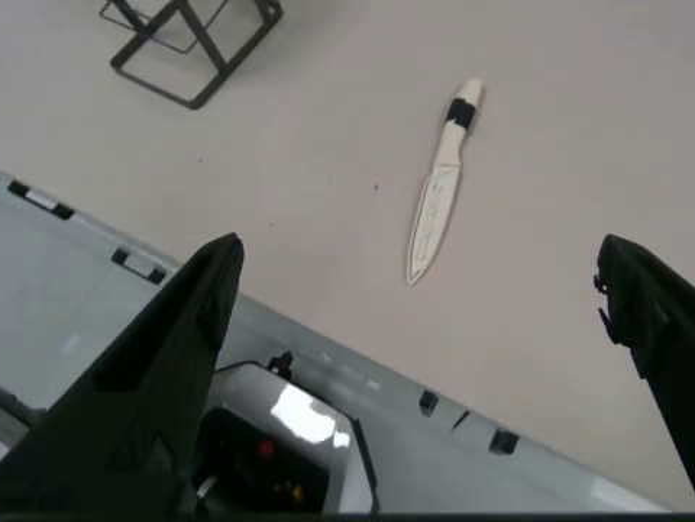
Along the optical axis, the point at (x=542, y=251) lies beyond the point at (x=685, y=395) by 25.5 cm.
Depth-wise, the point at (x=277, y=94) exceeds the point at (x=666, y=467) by 14.9 cm.
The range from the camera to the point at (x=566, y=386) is 30.4 cm.
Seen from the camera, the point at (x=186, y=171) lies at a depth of 41.6 cm.
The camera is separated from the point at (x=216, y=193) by 40.4 cm.
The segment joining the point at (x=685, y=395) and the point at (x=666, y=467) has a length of 26.2 cm.
